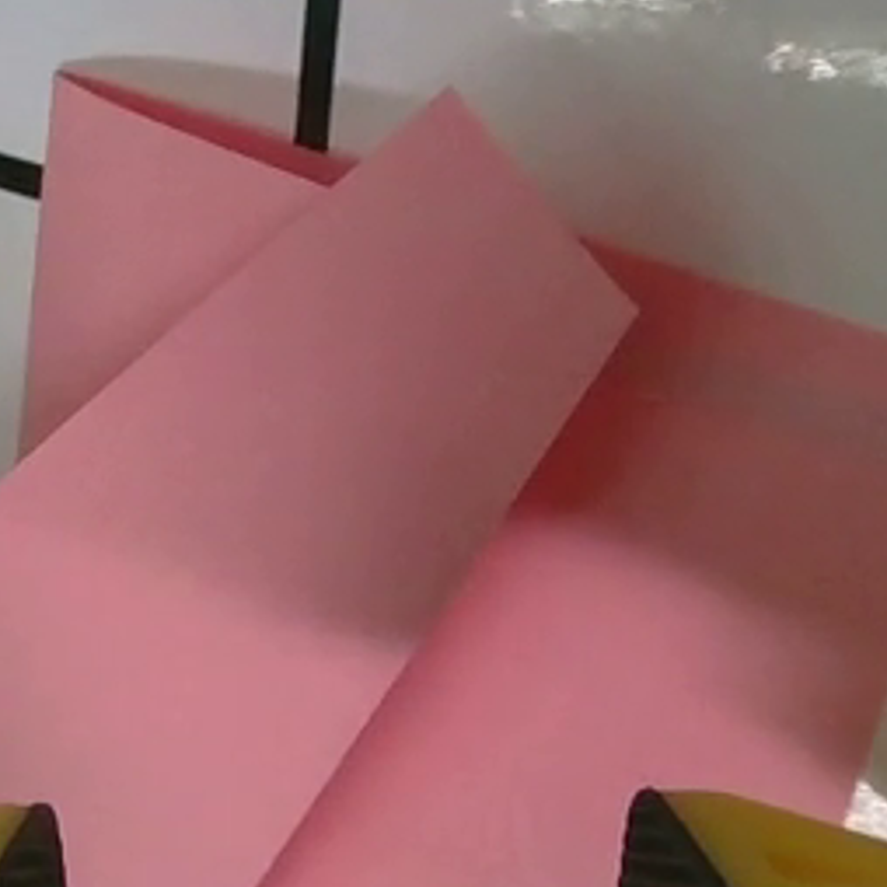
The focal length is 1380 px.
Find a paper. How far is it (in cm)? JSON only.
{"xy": [155, 633], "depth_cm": 12.7}
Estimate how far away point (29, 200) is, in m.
0.15
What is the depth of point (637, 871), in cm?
9.3
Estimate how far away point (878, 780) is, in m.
0.10
